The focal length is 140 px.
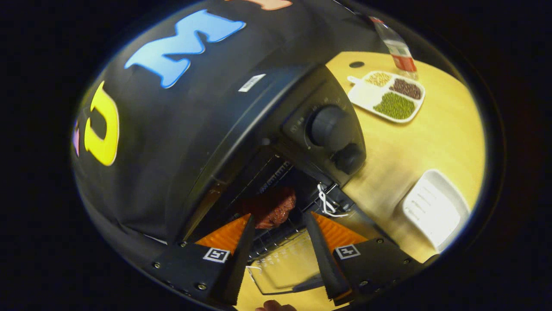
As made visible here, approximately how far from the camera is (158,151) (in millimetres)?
308

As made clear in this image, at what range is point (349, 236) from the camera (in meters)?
0.086

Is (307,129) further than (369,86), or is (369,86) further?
(369,86)

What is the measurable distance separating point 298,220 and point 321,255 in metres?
0.101

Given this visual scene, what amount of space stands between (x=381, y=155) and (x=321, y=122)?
0.546ft

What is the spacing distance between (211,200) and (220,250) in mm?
46

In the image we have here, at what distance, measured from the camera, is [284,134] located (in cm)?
8.8

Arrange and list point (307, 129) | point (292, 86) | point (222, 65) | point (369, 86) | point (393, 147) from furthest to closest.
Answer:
point (222, 65), point (369, 86), point (393, 147), point (307, 129), point (292, 86)

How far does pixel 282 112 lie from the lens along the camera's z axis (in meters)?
0.077

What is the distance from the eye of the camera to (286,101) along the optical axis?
0.074 meters

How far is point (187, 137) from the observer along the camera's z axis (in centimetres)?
33.3

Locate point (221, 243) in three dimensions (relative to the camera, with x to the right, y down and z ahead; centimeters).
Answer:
(-4.5, 7.8, 8.5)

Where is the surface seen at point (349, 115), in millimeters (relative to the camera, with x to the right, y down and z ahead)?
(55, -37, 88)

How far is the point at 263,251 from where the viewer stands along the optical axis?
181mm

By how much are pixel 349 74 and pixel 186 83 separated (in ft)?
1.466

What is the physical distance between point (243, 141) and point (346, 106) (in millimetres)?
88

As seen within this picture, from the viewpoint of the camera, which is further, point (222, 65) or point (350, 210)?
point (222, 65)

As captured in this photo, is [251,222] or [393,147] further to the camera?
[393,147]

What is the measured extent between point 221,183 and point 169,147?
36.9 centimetres

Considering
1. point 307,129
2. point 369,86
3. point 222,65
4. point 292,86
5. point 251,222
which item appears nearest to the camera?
point 292,86

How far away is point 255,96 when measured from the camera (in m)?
0.097

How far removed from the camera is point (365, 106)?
210 mm

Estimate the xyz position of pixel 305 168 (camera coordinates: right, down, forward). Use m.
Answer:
(0.026, 0.011, 0.123)
